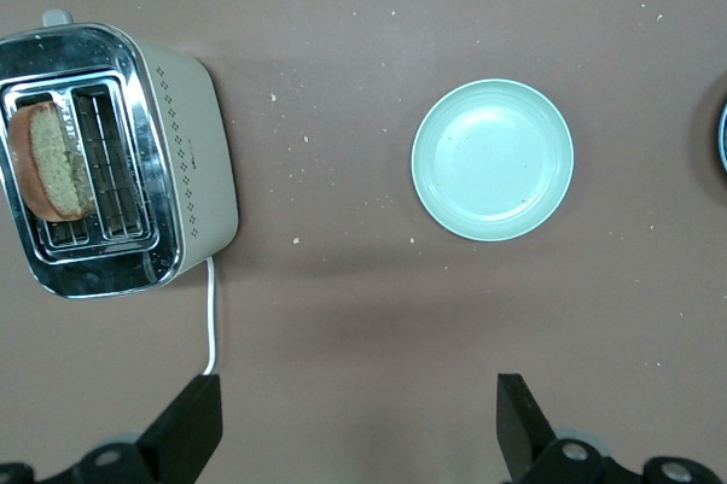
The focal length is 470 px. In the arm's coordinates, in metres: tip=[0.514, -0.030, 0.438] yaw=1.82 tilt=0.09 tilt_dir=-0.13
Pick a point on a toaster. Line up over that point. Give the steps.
Toaster: pixel (135, 101)
Going straight down, the gripper lands at: (394, 195)
Gap right in the image ≈ -0.221 m
Gap up in the image ≈ 0.115 m
Image right, in the arm's axes = (cos(yaw), sin(yaw)) = (cos(1.82), sin(1.82)) = (-0.247, 0.969)
Image up, in the arm's axes = (-sin(yaw), cos(yaw)) = (-0.969, -0.247)
Move = gap right × image right + gap up × image up = -0.221 × (-0.247, 0.969) + 0.115 × (-0.969, -0.247) = (-0.057, -0.243) m
Target = tip + move = (0.514, -0.030) + (-0.057, -0.243) = (0.457, -0.273) m
Length of the move = √((-0.057)² + (-0.243)²) = 0.250 m
Already lined up (within 0.02 m)? 0.250 ≥ 0.02, so no
